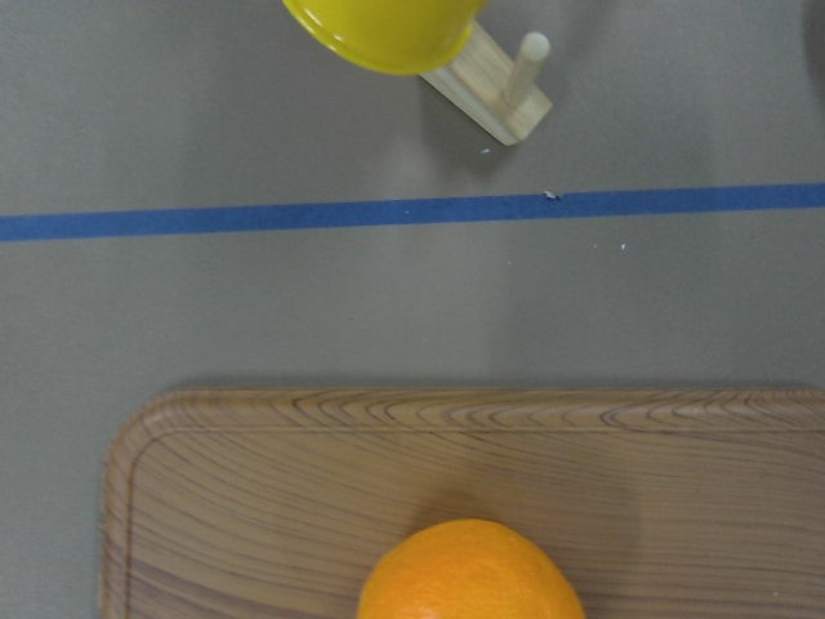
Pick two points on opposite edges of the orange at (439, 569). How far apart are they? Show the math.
Real size: about 5.8 cm
Endpoints: (374, 569), (557, 569)
Apparent size = 557 - 374 = 183 px
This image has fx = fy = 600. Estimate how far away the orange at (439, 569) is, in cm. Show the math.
Depth = focal length * real size / apparent size = 600 * 5.8 / 183 = 19.0 cm
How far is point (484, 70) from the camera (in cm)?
21.8
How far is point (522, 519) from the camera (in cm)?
22.2
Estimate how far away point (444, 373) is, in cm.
23.9
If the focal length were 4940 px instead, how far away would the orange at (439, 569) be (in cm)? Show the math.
Depth = focal length * real size / apparent size = 4940 * 5.8 / 183 = 156.6 cm
